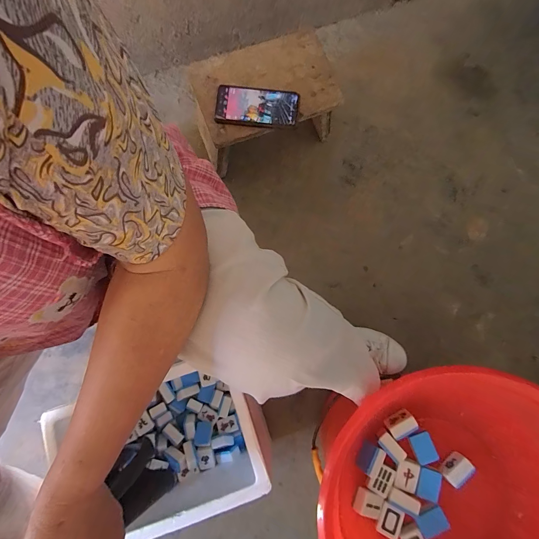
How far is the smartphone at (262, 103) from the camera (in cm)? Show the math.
Edges: (215, 103), (298, 111)
Physical size across the line of sight ≈ 16.4 cm
Size in pixels = √((298 - 215)² + (111 - 103)²) = 83 px
Focal length ≈ 300 px
Depth = focal length × physical size / size in pixels = 300 × 16.4 / 83 = 59.3 cm
